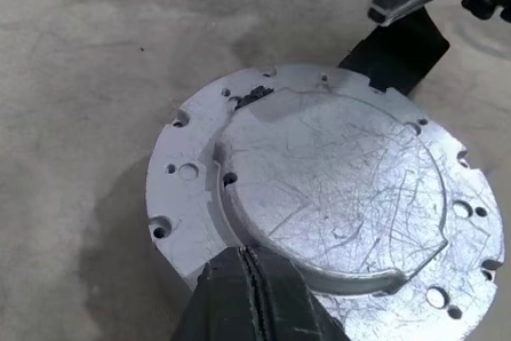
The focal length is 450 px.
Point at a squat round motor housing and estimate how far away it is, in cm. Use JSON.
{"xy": [306, 164], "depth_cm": 11.5}
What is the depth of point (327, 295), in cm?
10.1
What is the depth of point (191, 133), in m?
0.125
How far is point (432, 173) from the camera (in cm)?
11.9
